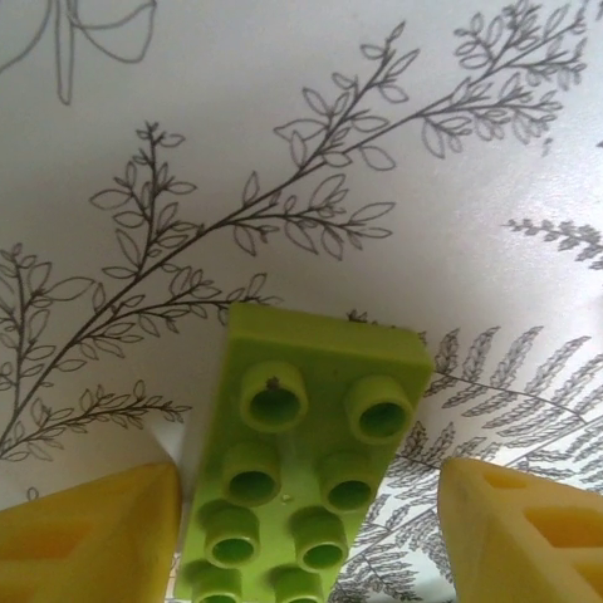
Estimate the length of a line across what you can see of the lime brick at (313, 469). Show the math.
True span ≈ 3.0 cm
Edges: (203, 446), (380, 483)
Span in the image = √((380 − 203)² + (483 − 446)²) = 181 px
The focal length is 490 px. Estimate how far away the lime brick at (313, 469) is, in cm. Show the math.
Depth = focal length × true span ÷ span in the image = 490 × 3.0 ÷ 181 = 8.1 cm
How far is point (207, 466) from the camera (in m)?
0.079
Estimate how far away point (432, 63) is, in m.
0.062
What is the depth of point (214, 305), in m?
0.075
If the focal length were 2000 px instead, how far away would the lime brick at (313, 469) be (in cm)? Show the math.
Depth = focal length × true span ÷ span in the image = 2000 × 3.0 ÷ 181 = 33.1 cm
